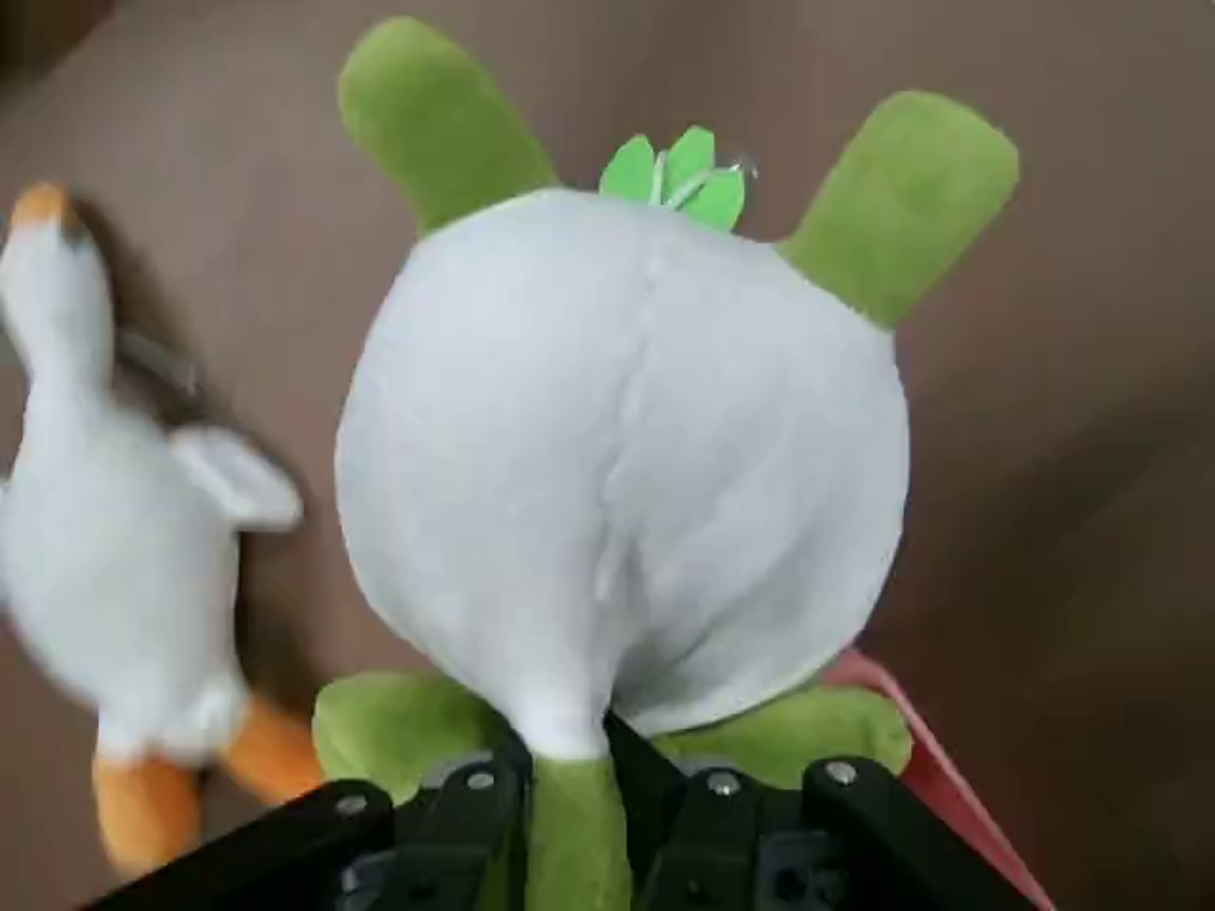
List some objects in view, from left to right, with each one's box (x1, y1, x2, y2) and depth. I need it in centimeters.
- white duck plush toy: [0, 184, 319, 875], 35.3 cm
- pink fabric item: [822, 649, 1056, 911], 31.7 cm

